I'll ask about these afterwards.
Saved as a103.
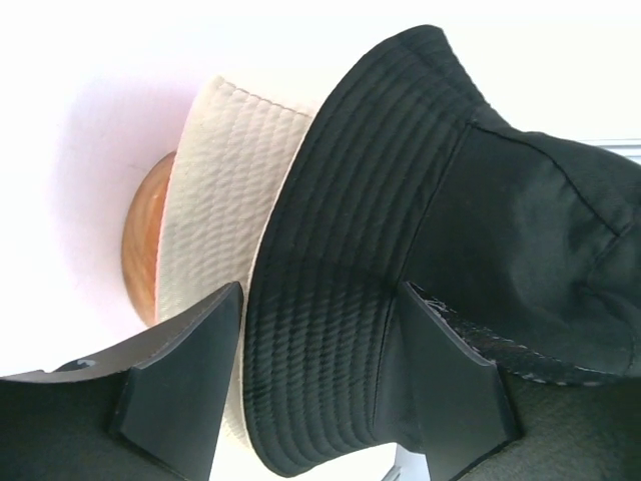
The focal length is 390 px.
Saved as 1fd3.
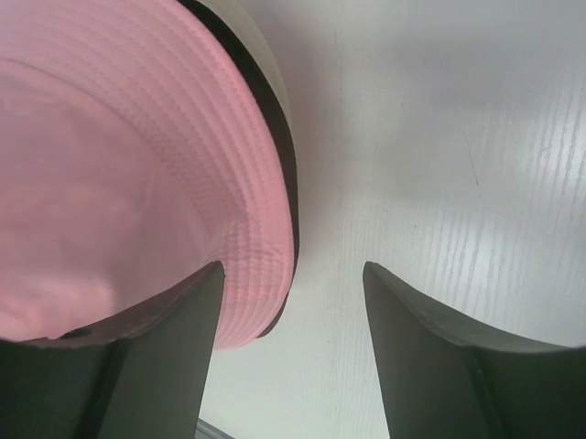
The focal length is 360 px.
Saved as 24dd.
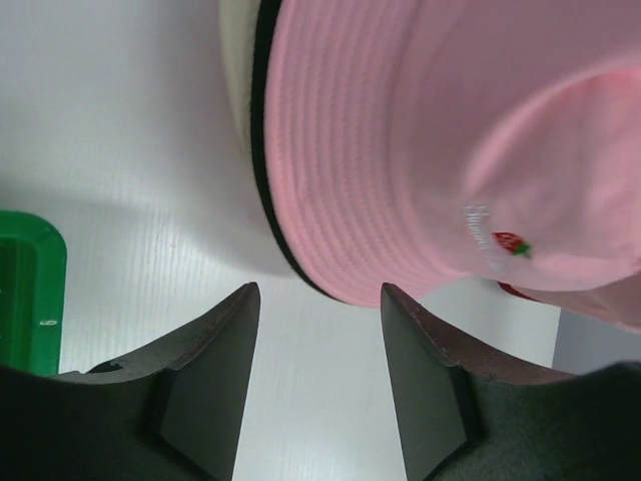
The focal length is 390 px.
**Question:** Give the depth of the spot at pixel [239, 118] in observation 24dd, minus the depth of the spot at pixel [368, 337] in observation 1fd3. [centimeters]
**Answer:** -11.7 centimetres

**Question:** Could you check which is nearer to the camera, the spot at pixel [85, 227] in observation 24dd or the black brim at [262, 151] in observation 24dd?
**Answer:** The black brim at [262, 151] in observation 24dd

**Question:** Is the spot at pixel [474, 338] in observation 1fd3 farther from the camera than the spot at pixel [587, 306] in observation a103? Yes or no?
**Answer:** No

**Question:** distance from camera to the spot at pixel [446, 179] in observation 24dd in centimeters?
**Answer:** About 16.1 centimetres

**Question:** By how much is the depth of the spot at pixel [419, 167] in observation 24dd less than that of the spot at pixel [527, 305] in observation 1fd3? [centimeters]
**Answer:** 7.0 centimetres

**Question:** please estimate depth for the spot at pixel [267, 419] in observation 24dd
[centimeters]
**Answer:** About 33.0 centimetres

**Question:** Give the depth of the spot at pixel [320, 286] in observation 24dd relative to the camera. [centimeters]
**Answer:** About 23.2 centimetres

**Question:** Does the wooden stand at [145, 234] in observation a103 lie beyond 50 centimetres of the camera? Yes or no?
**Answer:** No

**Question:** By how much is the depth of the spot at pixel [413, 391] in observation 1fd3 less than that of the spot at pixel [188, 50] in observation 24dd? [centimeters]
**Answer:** 17.5 centimetres

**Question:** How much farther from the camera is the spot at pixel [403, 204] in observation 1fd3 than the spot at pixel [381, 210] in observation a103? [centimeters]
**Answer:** 11.4 centimetres

